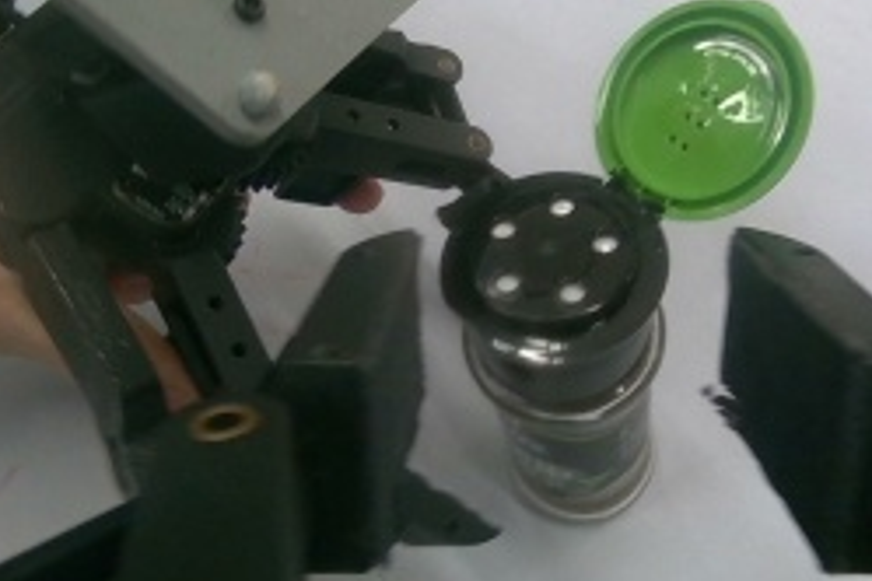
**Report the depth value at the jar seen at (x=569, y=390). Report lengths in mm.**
141 mm.

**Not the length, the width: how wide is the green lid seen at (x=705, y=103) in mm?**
39 mm.

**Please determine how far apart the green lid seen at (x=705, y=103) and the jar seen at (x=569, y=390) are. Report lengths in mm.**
59 mm.

